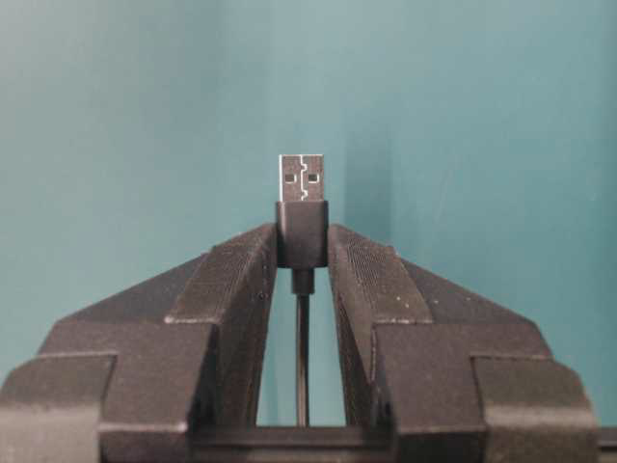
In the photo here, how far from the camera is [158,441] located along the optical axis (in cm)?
7.0

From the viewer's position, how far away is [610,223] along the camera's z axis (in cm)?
19.5

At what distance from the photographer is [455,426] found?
0.230 feet

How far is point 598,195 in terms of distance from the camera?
0.642 feet

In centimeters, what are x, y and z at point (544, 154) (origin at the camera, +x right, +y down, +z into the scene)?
(7.5, -2.7, 19.7)

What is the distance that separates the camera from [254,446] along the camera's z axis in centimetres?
7.6

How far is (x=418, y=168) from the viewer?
19.9cm

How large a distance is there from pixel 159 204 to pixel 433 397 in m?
0.147

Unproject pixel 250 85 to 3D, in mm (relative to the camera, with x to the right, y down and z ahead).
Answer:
(-18, -51, 205)

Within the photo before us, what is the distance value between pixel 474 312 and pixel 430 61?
0.414ft

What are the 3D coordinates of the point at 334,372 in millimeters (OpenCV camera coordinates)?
(9, 42, 200)

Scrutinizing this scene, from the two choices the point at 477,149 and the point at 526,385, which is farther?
the point at 477,149

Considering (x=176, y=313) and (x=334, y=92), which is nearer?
(x=176, y=313)

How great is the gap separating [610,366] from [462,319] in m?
0.132

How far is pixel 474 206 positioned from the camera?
0.651 feet

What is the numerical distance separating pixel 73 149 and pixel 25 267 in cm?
4.2

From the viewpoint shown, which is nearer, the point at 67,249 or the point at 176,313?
the point at 176,313

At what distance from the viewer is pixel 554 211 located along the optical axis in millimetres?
197

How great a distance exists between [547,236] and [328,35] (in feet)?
0.309

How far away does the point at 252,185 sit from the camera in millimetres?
203
